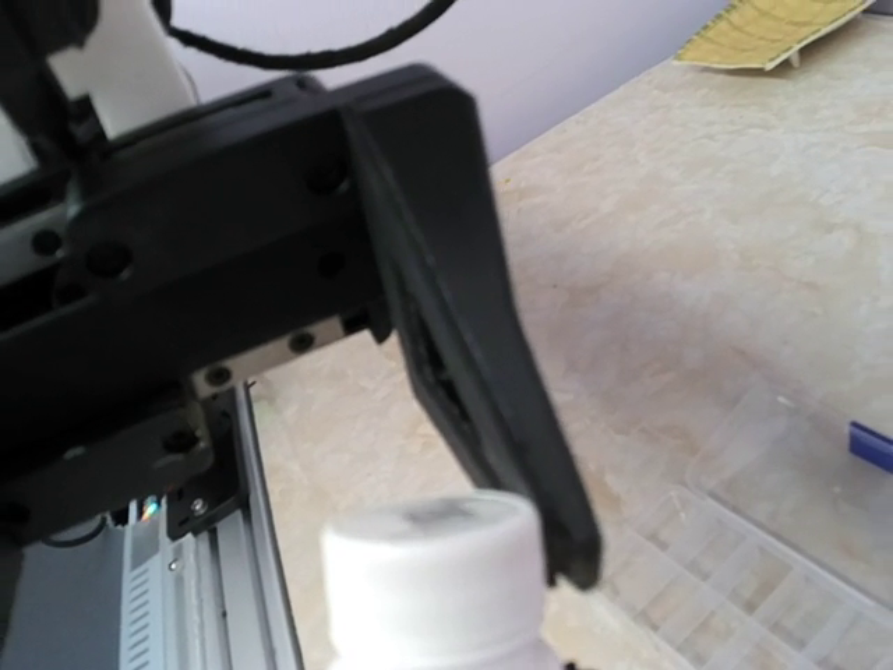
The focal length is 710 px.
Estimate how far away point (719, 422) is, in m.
0.35
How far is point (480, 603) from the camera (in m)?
0.07
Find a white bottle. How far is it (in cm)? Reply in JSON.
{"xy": [436, 582], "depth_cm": 6.9}
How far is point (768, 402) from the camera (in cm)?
34.8
